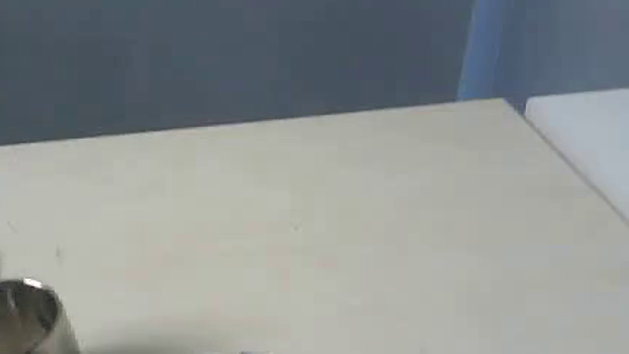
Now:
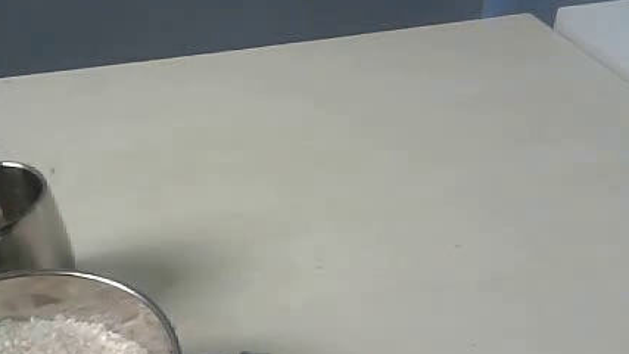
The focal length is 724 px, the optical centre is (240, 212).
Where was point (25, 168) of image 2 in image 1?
[42, 288]
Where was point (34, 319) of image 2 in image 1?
out of view
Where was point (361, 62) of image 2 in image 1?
[346, 146]
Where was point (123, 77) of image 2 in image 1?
[124, 152]
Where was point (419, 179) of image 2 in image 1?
[392, 279]
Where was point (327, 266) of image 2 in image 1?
out of view
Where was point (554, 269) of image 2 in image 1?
out of view
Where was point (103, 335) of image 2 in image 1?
out of view
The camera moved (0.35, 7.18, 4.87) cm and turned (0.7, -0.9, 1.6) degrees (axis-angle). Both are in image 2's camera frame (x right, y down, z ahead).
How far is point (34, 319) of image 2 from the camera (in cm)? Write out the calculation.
In image 1: out of view, so can't triangulate
Depth by eye ≈ 32.2 cm
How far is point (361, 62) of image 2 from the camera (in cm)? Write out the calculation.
In image 1: (346, 146)
Lens distortion: small
Corrected for the turn = (346, 146) rotated by (-0.7, 0.9, -1.6) degrees = (356, 152)
Shift in y = 152 - 62 = 90 px
Pixels from centre = 152 - 212 = -60 px
Depth = (focal length · move down - pixels from centre · move ahead) / shift = (724 · 7.18 - (-60) · 4.87) / 90 = (5198.32 - (-292.2)) / 90 = 5490.52 / 90 = 61.0 cm
